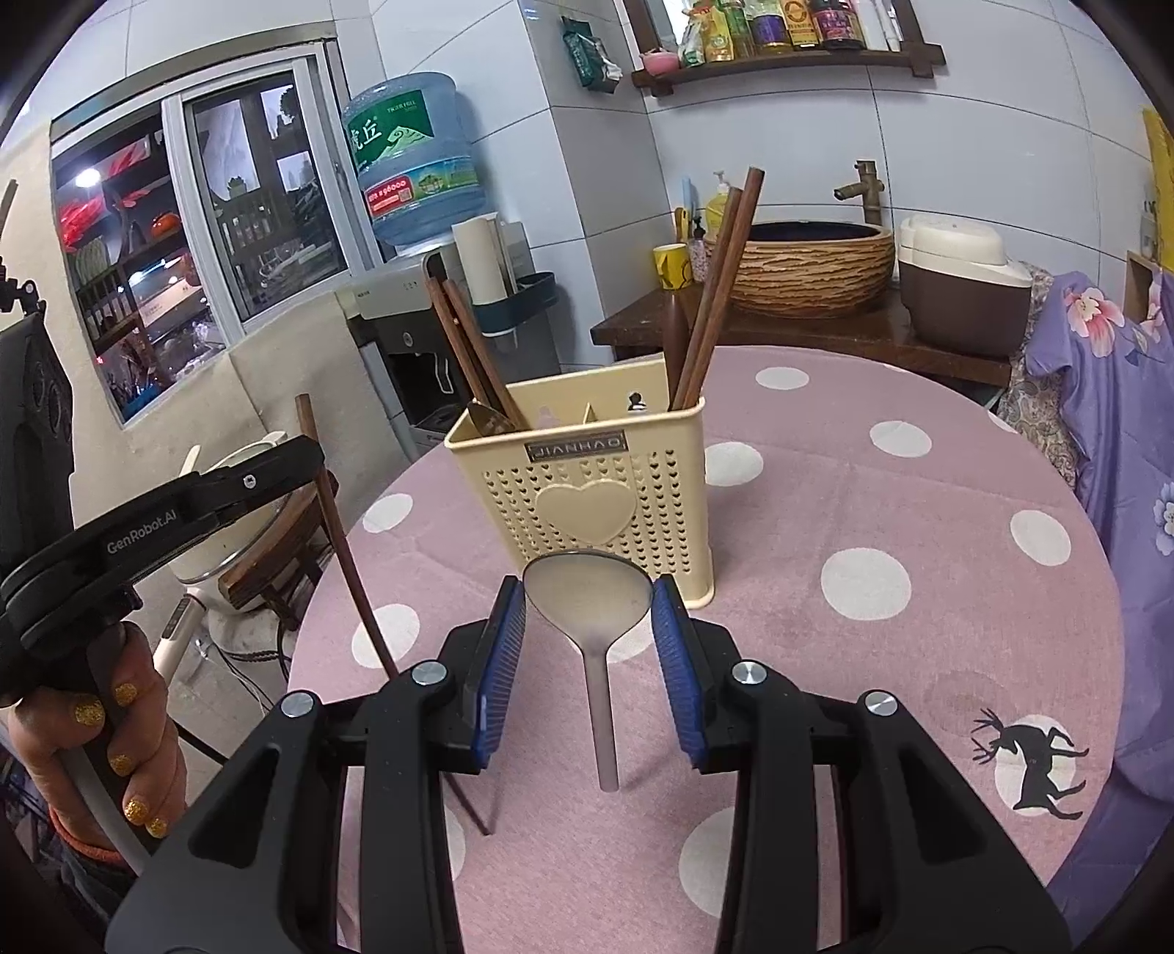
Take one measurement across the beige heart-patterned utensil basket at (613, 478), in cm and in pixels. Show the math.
Actual size ≈ 12.9 cm
Edges: (478, 494), (704, 481)
Apparent size = √((704 − 478)² + (494 − 481)²) = 226 px
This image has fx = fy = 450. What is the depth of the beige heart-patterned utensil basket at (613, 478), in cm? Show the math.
Depth = focal length × actual size / apparent size = 450 × 12.9 / 226 = 25.7 cm
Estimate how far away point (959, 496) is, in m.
0.298
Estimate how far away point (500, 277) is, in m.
0.769
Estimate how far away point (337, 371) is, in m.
0.942
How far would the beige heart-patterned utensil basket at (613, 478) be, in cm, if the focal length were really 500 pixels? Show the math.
Depth = focal length × actual size / apparent size = 500 × 12.9 / 226 = 28.5 cm
